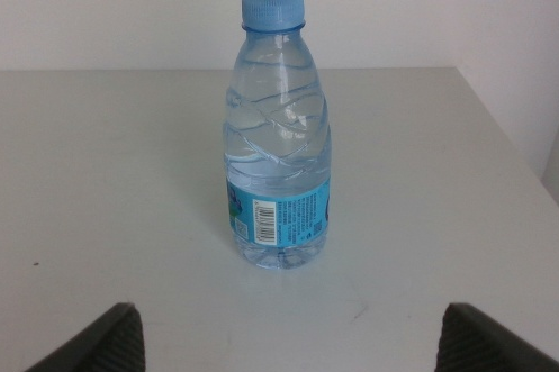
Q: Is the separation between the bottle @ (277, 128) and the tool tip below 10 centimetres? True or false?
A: false
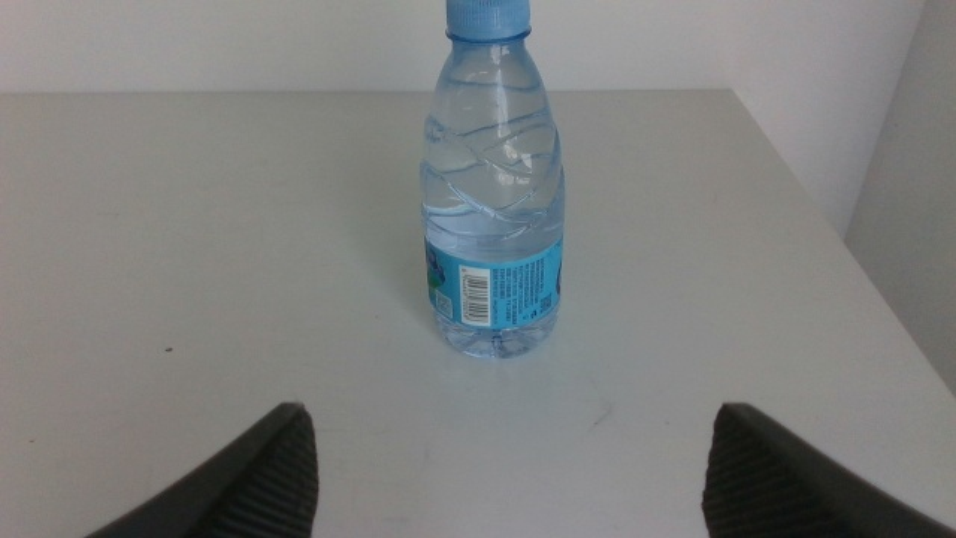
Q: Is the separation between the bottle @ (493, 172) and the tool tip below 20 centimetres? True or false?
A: true
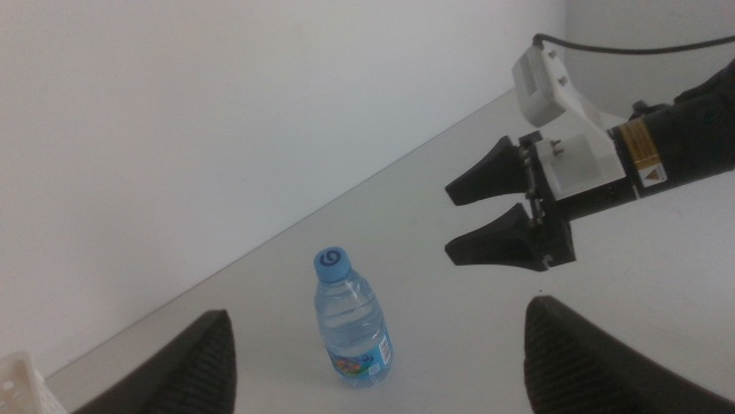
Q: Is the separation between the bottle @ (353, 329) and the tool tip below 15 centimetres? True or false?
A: false
